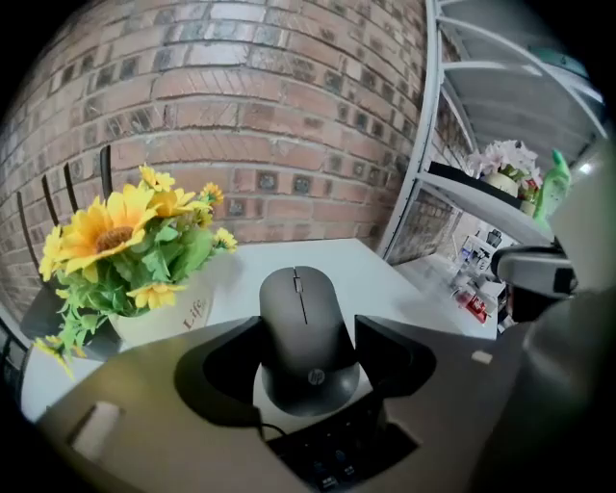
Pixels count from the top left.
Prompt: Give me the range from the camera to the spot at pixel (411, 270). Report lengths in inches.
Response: 25.5 inches

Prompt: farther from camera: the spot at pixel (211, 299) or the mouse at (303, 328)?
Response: The spot at pixel (211, 299)

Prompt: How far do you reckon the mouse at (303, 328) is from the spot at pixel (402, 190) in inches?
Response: 19.2 inches

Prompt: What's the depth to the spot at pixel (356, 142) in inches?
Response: 11.9 inches

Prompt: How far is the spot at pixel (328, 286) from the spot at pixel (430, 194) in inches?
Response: 30.6 inches

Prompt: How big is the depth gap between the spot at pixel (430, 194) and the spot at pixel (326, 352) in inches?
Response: 18.8 inches

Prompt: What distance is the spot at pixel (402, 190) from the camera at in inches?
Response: 15.4 inches

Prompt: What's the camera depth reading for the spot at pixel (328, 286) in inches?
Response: 4.4 inches

